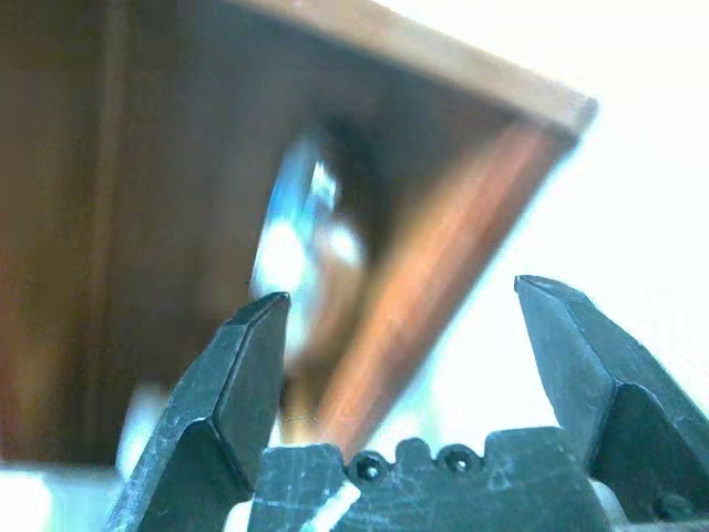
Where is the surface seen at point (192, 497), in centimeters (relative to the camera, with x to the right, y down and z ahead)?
(-2.4, 3.6, 6.7)

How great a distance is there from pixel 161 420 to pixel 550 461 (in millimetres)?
61

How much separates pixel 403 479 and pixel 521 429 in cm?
2.0

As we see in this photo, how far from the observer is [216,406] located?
0.070 m

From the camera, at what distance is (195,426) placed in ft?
0.222

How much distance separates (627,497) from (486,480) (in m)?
0.031

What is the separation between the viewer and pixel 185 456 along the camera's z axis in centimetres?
6.7

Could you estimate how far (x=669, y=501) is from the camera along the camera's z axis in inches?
2.39

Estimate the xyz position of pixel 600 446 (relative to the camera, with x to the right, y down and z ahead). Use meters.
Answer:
(0.045, 0.032, 0.076)

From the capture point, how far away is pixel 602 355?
74 mm

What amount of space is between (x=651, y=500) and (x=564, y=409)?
0.071ft

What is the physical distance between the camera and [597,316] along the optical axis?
84 mm

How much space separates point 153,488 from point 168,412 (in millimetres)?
13

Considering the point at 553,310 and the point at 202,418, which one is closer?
the point at 202,418

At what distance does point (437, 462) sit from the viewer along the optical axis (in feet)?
0.207

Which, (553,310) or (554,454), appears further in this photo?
(553,310)

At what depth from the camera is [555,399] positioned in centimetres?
9.0

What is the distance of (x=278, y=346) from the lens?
10.4 cm

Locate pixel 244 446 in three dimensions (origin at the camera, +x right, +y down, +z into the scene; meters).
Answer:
(-0.018, 0.032, 0.075)
